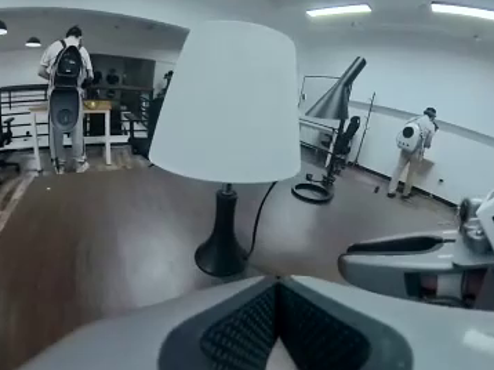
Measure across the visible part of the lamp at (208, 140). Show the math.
Physical size ≈ 18.4 cm
Edge pixels: (156, 124), (298, 169)
Apparent size = √((298 − 156)² + (169 − 124)²) = 149 px
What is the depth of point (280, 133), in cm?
24.7
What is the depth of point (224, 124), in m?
0.216
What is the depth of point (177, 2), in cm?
271.9
